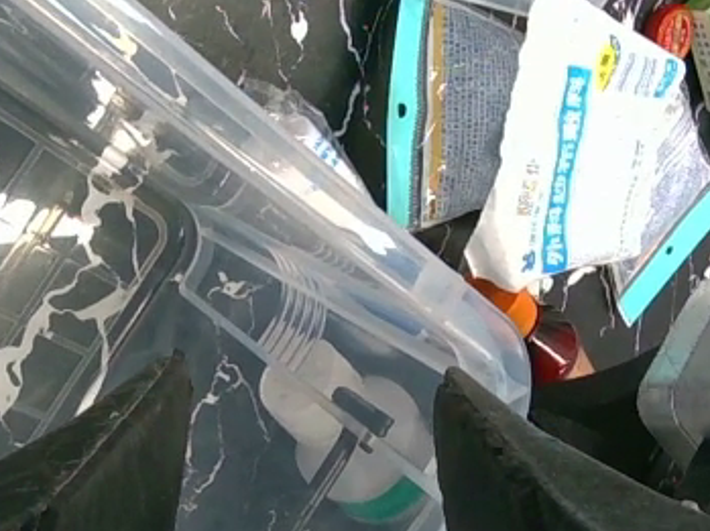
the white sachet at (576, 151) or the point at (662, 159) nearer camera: The white sachet at (576, 151).
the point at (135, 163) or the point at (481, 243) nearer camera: The point at (135, 163).
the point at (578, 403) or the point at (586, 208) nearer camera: The point at (578, 403).
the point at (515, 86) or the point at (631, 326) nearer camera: The point at (515, 86).
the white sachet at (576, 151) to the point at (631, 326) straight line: 6 inches.
